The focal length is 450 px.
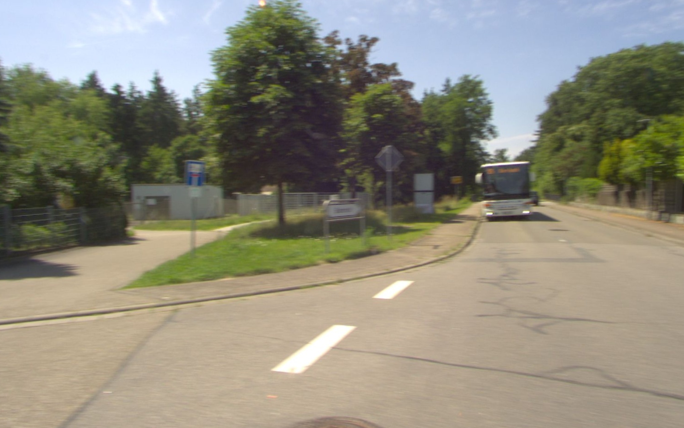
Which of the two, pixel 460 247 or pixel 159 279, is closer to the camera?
pixel 159 279

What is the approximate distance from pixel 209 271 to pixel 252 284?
142cm

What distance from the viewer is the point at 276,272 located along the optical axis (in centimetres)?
932

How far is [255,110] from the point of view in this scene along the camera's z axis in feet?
59.3

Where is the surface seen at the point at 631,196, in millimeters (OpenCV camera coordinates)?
(17037, -999, 25959)

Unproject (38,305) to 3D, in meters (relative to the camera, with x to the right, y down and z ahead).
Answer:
(-4.49, 1.30, 6.91)

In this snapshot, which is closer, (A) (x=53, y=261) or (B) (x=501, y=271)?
(B) (x=501, y=271)

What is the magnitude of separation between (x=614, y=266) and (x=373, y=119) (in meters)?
15.6

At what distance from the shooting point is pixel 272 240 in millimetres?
16084

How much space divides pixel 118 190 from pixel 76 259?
9.32 metres

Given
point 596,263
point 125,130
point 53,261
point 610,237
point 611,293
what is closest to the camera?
point 611,293

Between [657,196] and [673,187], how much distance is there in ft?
5.20

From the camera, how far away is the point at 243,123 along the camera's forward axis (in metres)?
17.4

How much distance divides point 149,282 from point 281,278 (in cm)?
244

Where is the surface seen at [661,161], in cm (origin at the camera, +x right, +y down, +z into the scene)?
(1386, -219, 1907)

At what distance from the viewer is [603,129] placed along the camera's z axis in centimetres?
4334

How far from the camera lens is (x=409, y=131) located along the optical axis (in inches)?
1099

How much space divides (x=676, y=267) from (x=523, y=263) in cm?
297

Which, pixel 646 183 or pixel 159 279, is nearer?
pixel 159 279

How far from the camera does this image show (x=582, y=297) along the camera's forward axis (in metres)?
6.50

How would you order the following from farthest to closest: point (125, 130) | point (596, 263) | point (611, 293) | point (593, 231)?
point (125, 130) > point (593, 231) > point (596, 263) > point (611, 293)

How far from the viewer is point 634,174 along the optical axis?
74.0ft

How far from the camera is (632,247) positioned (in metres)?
12.8
